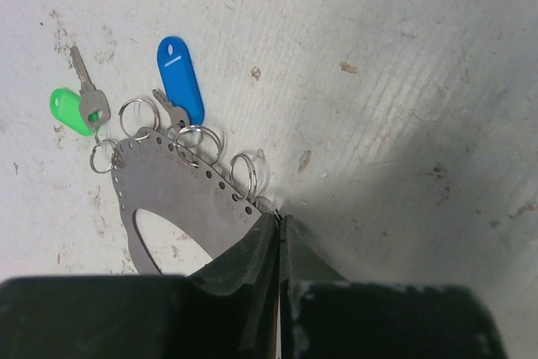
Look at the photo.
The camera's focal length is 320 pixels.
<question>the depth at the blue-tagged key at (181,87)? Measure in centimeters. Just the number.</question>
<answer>16.6</answer>
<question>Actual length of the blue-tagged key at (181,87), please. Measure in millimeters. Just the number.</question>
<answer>45</answer>
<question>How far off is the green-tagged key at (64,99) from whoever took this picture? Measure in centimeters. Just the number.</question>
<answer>22.0</answer>
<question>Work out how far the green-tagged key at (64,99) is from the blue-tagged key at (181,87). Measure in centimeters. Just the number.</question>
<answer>11.4</answer>
